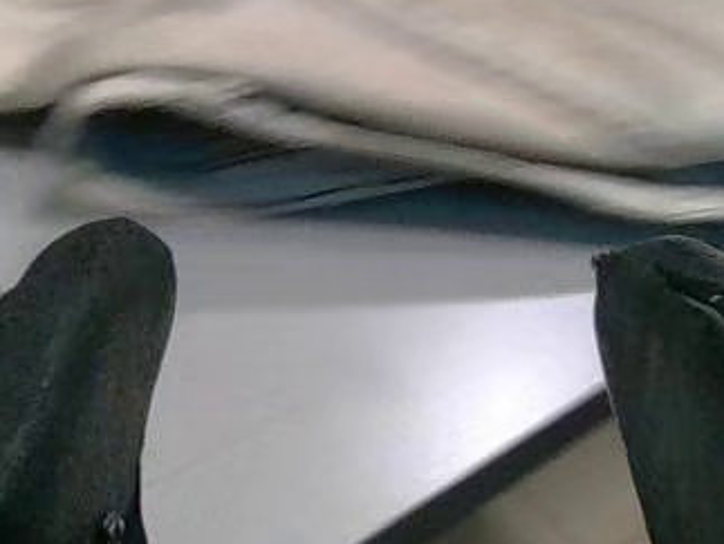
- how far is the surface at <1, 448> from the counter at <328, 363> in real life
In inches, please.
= 6.8
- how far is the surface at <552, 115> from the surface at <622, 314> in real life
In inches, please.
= 7.5
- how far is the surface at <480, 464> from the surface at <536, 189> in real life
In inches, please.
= 3.9
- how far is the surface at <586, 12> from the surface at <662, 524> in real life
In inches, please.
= 10.7
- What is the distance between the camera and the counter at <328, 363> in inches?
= 9.1
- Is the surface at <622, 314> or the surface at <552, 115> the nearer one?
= surface at <622, 314>
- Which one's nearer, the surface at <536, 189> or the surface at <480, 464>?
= surface at <480, 464>
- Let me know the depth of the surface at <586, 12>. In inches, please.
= 12.9
